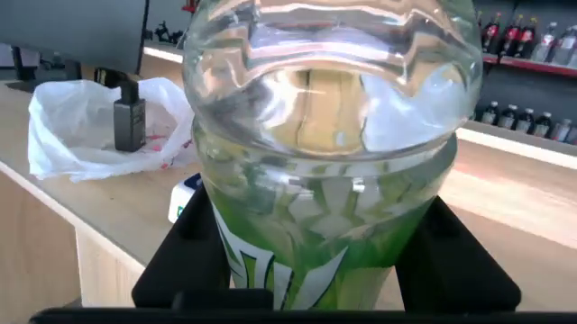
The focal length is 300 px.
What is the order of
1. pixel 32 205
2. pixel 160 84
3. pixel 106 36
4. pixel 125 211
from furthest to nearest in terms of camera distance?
pixel 32 205 → pixel 106 36 → pixel 160 84 → pixel 125 211

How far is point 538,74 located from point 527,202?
5.170 ft

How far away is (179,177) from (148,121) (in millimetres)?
241

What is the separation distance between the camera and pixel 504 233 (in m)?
0.526

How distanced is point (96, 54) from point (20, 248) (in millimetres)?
787

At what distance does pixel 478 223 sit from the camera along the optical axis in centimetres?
54.6

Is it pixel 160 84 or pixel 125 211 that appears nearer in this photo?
pixel 125 211

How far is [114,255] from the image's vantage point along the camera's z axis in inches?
13.66

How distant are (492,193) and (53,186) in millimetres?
719

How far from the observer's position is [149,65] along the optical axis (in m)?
0.943

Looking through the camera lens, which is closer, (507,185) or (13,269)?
(507,185)

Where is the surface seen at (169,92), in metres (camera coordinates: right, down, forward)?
(-0.253, -0.151, 0.634)

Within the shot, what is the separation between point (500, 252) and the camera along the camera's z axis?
1.566 feet

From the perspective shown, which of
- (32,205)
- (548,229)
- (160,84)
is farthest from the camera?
(32,205)

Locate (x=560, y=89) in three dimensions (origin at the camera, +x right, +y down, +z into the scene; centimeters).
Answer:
(147.0, -39.6, 159.2)

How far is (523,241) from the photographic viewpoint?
516 mm

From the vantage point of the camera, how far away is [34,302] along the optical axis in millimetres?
1172

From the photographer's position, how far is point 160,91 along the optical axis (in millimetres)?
633

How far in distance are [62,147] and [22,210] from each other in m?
0.839

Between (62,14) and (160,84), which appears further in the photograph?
(62,14)

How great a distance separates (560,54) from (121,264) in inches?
81.26

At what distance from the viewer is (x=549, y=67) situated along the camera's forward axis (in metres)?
1.522

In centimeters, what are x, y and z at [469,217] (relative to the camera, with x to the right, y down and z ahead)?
(34.0, 10.3, 55.4)
